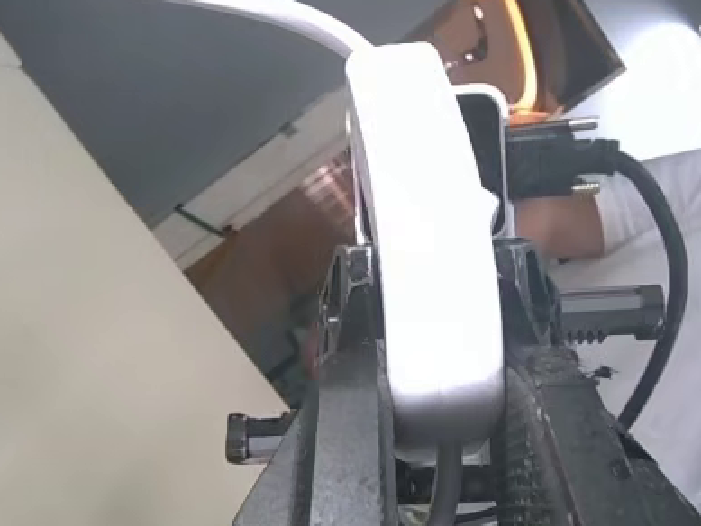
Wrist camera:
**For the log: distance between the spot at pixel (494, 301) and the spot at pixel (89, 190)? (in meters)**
roughly 0.517 metres

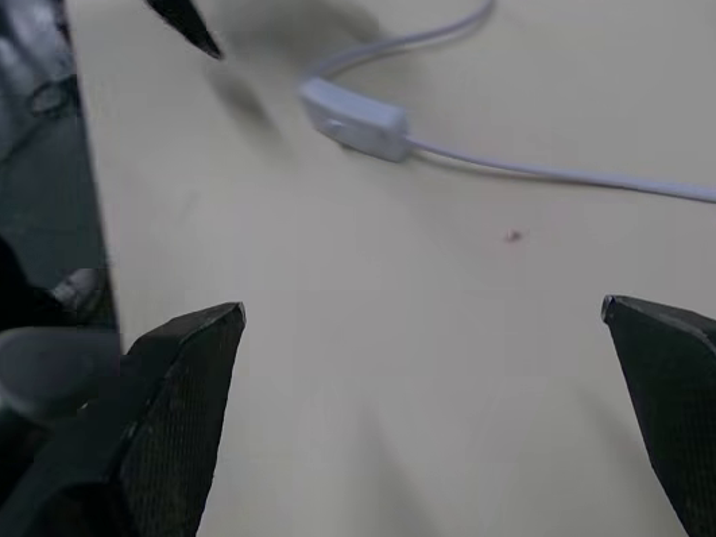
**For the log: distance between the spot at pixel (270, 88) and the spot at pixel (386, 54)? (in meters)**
roughly 0.066 metres

